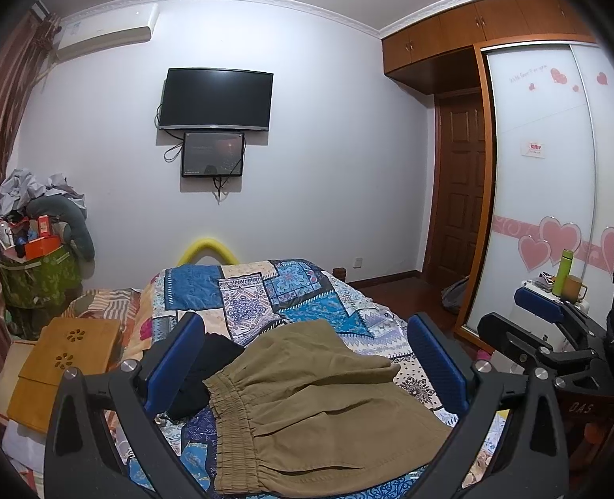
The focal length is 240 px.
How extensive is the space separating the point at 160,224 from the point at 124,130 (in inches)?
27.32

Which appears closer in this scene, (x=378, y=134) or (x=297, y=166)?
(x=297, y=166)

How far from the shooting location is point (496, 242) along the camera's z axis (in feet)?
3.731

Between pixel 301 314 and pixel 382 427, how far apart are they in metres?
0.523

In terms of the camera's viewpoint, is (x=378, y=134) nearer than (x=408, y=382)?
No

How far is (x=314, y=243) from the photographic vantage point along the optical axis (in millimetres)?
1895

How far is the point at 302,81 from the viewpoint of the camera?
148.1 cm

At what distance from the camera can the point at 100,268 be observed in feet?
4.012

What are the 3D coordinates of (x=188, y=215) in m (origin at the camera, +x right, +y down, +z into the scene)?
(-0.770, -0.222, 1.437)

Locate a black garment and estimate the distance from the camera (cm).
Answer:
(202, 370), 49.5 cm

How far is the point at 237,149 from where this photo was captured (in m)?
1.387

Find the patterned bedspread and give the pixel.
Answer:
(289, 295)

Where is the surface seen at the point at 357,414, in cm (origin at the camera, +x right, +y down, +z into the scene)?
(7.7, 25.1, 30.2)

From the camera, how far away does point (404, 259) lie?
2.430 meters

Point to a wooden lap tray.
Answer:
(64, 366)

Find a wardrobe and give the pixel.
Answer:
(541,188)

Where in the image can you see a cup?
[571,289]

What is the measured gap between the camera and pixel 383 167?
6.538 feet

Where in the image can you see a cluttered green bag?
[36,267]

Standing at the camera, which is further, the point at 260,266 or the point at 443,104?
the point at 443,104

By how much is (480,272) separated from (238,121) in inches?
71.08

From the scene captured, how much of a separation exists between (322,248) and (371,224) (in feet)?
1.713

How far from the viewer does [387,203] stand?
212.2cm
